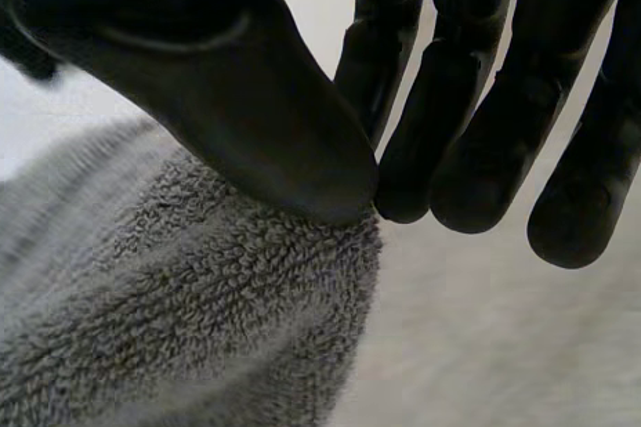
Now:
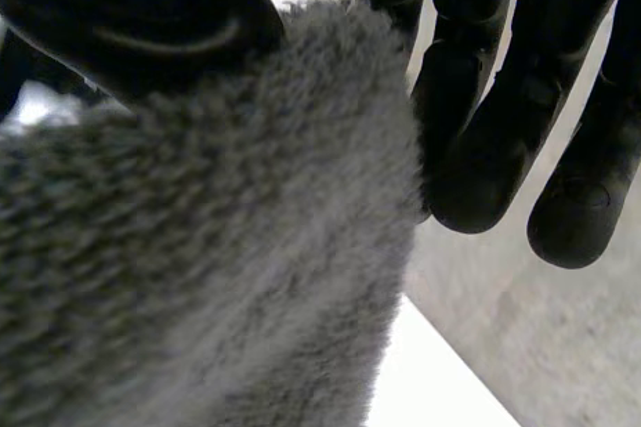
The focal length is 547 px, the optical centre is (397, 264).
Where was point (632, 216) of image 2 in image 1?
[591, 381]
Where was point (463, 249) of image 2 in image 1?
[404, 412]
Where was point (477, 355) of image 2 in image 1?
out of view
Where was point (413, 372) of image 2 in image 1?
out of view
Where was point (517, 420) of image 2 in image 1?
out of view
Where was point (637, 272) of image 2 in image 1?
out of view
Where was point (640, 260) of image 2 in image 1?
out of view
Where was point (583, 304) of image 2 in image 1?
out of view
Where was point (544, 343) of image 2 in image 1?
out of view
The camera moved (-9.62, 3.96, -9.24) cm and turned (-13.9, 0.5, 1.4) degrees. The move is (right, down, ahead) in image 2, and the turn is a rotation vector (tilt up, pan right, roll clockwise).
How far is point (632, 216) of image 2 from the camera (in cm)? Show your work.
In image 1: (591, 381)
Lens distortion: small
Corrected for the turn = (591, 381) rotated by (13.9, -0.5, -1.4) degrees = (583, 242)
Disparity in x = 583 - 632 = -49 px
Pixels from centre = 583 - 397 = 186 px
Depth = (focal length × move right - pixels from centre × move ahead) / disparity = (547 × (-9.62) - 186 × (-9.24)) / (-49) = (-5262.14 - (-1718.64)) / (-49) = -3543.5 / (-49) = 72.3 cm
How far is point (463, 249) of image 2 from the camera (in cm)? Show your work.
In image 1: (404, 412)
Lens distortion: small
Corrected for the turn = (404, 412) rotated by (13.9, -0.5, -1.4) degrees = (401, 276)
Disparity in x = 401 - 463 = -62 px
Pixels from centre = 401 - 397 = 4 px
Depth = (focal length × move right - pixels from centre × move ahead) / disparity = (547 × (-9.62) - 4 × (-9.24)) / (-62) = (-5262.14 - (-36.96)) / (-62) = -5225.18 / (-62) = 84.3 cm
